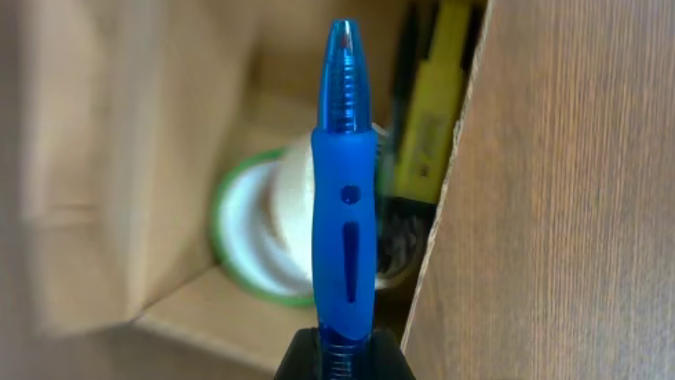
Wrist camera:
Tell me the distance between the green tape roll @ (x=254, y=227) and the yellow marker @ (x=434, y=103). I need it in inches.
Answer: 4.8 in
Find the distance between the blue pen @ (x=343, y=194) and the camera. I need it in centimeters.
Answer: Close to 7.9 cm.
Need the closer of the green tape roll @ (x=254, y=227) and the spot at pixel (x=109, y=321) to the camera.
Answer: The green tape roll @ (x=254, y=227).
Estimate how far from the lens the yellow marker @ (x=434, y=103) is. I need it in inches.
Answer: The depth is 9.3 in.
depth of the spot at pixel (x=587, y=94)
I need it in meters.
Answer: It's 0.236 m away.
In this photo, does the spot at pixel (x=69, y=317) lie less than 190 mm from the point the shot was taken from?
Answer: nope
